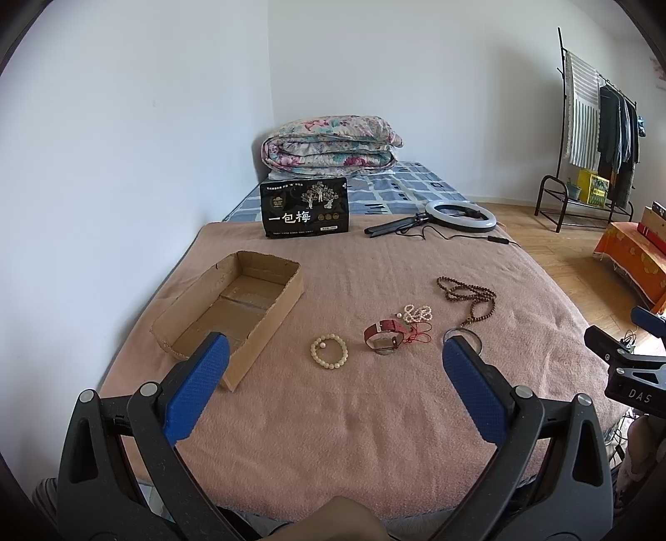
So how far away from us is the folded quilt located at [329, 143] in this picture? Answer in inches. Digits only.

48.1

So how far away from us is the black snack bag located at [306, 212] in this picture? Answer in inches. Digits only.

26.5

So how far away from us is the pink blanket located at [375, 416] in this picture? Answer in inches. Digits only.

11.0

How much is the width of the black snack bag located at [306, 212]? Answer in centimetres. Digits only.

15.5

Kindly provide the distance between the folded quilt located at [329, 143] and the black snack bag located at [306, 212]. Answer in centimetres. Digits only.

72.8

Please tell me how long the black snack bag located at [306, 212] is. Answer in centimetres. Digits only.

23.6

